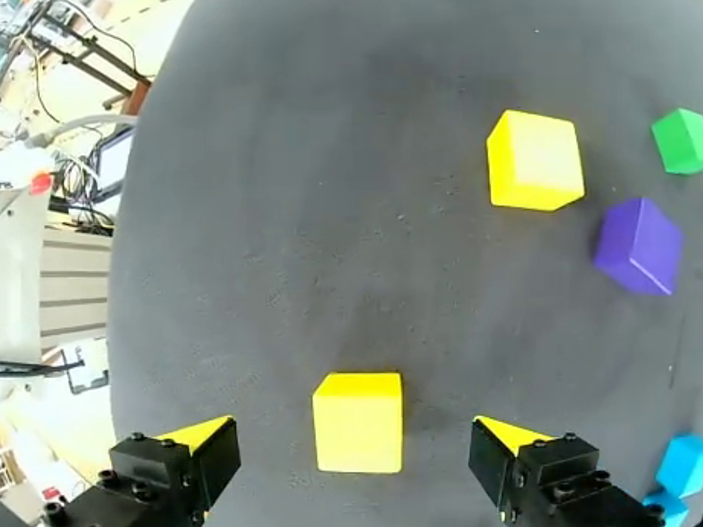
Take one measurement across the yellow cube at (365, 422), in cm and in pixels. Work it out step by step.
True size: about 2.9 cm
Endpoints: (314, 422), (403, 422)
Size in the image = 403 - 314 = 89 px
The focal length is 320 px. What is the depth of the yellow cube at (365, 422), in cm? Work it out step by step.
Depth = focal length * true size / size in the image = 320 * 2.9 / 89 = 10.4 cm
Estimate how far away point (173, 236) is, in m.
0.136
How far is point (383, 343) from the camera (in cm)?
12.8
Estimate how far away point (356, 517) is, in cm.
13.6
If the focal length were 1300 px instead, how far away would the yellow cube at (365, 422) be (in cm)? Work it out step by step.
Depth = focal length * true size / size in the image = 1300 * 2.9 / 89 = 42.4 cm
